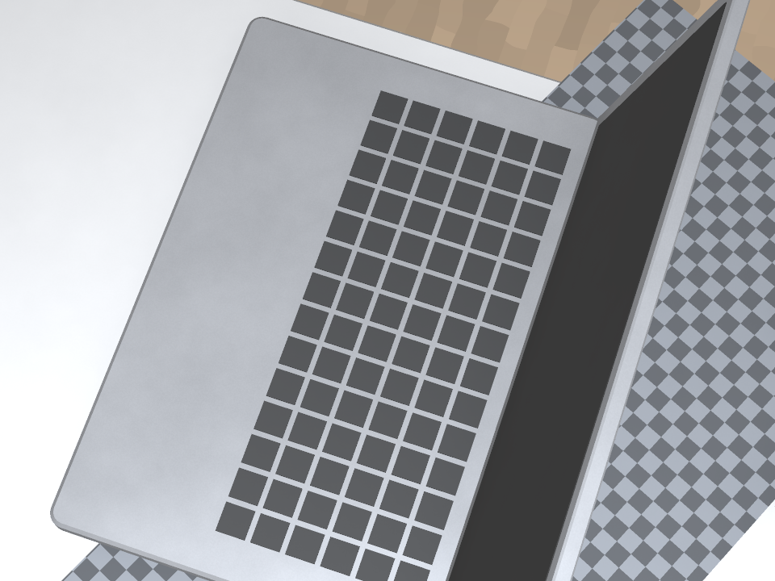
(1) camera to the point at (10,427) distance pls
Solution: Around 37.8 inches.
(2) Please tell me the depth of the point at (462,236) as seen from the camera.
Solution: Around 38.5 inches.
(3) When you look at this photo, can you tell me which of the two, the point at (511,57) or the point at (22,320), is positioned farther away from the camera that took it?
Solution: The point at (511,57).
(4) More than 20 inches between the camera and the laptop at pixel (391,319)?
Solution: Yes.
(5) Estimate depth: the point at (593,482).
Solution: Around 29.4 inches.
